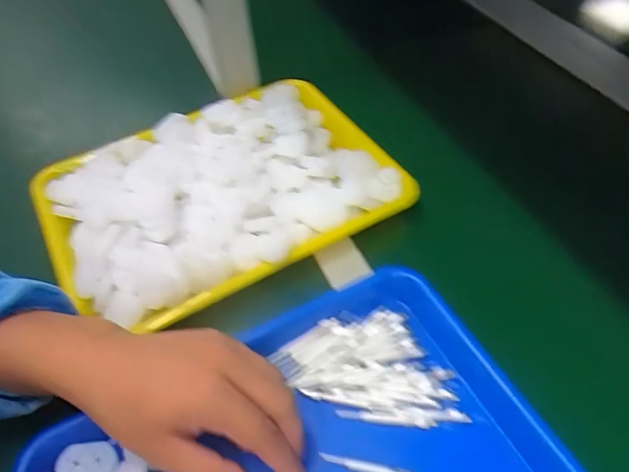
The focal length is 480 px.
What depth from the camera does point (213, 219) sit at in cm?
43.9

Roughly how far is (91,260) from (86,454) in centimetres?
16.0

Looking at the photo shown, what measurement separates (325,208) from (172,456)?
0.248m

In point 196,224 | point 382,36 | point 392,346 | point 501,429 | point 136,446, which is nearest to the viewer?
point 136,446

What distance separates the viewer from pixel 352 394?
360 millimetres

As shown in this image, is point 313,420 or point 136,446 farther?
point 313,420

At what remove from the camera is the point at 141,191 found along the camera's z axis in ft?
1.555

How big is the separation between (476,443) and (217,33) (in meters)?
0.502

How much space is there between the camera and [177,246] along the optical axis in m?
0.424

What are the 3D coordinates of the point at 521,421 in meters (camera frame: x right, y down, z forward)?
(0.142, 0.128, 0.328)

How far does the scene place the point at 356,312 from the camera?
15.70 inches

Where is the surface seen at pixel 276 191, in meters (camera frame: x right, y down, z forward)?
(-0.037, -0.044, 0.464)

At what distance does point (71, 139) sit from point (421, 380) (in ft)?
1.752

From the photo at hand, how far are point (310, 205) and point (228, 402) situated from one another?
216 mm

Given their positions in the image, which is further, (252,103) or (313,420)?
(252,103)

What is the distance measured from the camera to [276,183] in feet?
1.534

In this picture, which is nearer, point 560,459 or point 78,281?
point 560,459

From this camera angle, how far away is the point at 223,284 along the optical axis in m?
0.407

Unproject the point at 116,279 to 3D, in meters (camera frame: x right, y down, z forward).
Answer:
(-0.168, 0.037, 0.405)

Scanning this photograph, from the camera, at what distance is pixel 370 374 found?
0.364 metres

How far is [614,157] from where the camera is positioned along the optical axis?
69.1 cm

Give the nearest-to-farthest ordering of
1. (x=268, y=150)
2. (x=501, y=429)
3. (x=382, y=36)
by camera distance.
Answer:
(x=501, y=429) → (x=268, y=150) → (x=382, y=36)

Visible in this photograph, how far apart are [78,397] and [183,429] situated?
7.2 cm
